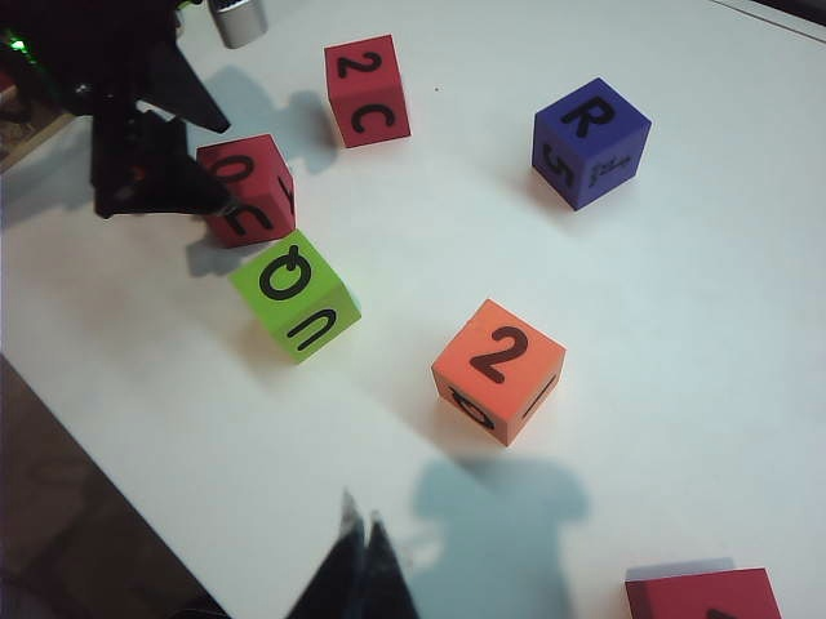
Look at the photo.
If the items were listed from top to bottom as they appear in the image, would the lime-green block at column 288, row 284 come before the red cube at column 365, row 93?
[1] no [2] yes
[1] no
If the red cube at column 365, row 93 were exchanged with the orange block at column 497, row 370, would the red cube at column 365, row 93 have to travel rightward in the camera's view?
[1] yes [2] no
[1] yes
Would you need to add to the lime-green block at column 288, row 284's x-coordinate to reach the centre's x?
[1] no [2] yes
[2] yes
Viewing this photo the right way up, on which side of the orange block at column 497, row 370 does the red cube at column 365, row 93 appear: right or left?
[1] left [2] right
[1] left
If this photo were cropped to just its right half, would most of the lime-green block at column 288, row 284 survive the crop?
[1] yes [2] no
[2] no
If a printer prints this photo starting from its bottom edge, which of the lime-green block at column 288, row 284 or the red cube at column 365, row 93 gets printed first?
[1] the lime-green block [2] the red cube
[1] the lime-green block
